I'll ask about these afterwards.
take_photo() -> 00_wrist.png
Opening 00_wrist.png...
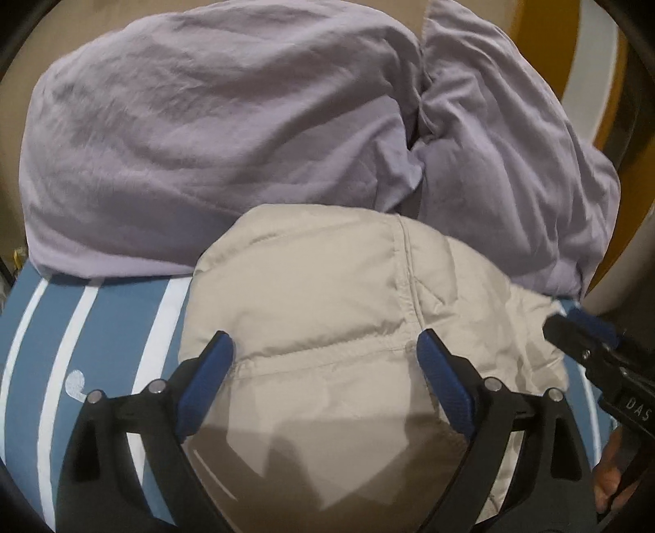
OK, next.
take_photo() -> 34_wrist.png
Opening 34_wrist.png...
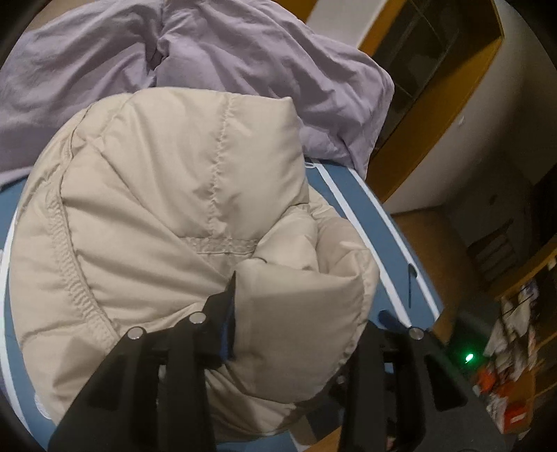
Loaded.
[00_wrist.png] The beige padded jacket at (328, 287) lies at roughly 12 cm from the camera.
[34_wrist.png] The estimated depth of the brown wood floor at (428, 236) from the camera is 229 cm.
